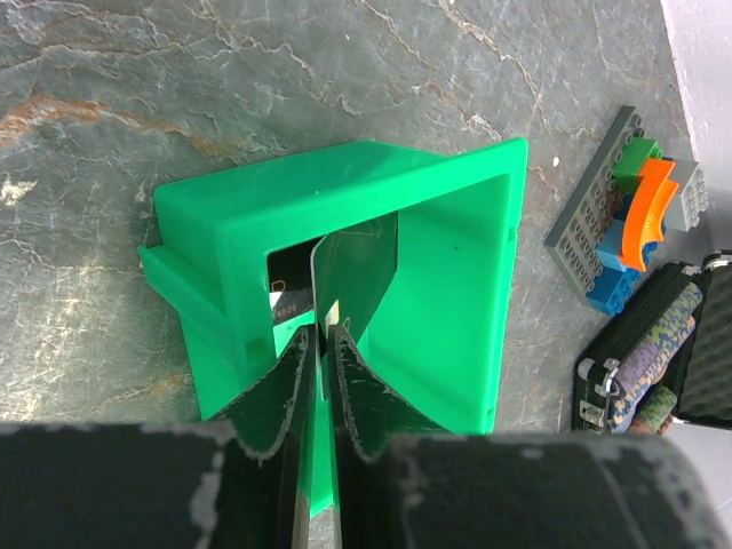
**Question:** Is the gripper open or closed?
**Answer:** The gripper is closed, with its fingertips pinched together on a thin card.

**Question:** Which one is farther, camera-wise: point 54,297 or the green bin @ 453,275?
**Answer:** green bin @ 453,275

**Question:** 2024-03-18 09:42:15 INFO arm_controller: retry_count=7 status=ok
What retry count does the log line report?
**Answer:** The log line reports a retry count of 7.

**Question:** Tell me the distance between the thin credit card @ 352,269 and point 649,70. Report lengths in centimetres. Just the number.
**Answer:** 35.2

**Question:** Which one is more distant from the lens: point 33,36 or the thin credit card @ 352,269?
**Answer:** thin credit card @ 352,269

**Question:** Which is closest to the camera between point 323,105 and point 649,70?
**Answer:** point 323,105

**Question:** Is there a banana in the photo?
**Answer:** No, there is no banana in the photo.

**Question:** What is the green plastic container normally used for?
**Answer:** It is normally used for holding and sorting small items.

